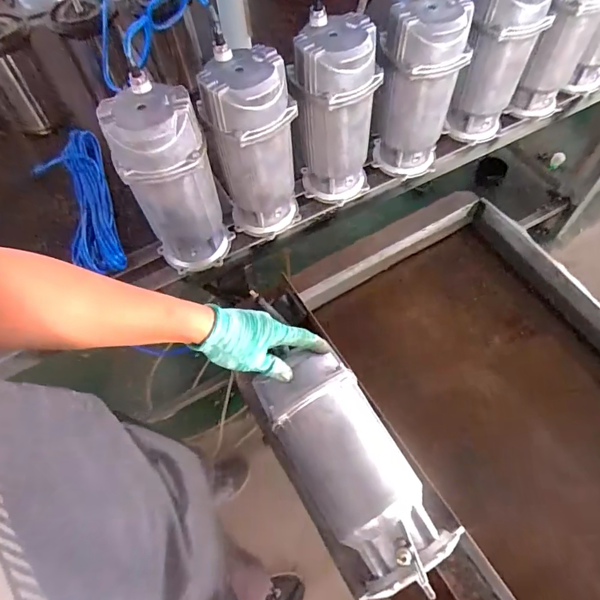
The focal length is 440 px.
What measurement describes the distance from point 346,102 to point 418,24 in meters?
0.158

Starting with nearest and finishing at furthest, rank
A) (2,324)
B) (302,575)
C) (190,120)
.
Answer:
(2,324) < (190,120) < (302,575)

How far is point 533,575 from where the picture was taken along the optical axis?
2.447 feet

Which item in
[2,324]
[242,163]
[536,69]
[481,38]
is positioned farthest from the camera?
[536,69]

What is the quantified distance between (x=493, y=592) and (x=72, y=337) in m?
0.580

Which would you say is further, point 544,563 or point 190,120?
point 544,563

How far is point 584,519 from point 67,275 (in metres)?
0.875

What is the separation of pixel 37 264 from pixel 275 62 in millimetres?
425

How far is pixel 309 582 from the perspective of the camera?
1283 mm

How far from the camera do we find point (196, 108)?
2.051 feet

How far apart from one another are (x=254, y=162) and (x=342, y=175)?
196 millimetres

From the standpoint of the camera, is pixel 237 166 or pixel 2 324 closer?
pixel 2 324

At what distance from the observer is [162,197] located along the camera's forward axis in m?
0.664

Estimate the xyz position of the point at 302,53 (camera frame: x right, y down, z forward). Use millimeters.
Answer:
(3, -363, 646)

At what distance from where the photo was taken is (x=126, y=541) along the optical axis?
12.73 inches

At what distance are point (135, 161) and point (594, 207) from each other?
76.21 inches

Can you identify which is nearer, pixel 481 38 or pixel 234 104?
pixel 234 104

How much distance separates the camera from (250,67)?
63.2 cm

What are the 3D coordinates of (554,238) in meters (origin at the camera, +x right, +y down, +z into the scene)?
(1.033, -0.250, 1.781)

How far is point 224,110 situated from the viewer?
625 mm

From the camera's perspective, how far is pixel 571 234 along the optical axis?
6.105 feet

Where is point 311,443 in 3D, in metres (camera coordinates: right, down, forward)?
(0.015, 0.180, 0.551)

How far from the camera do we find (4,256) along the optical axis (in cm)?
41.5
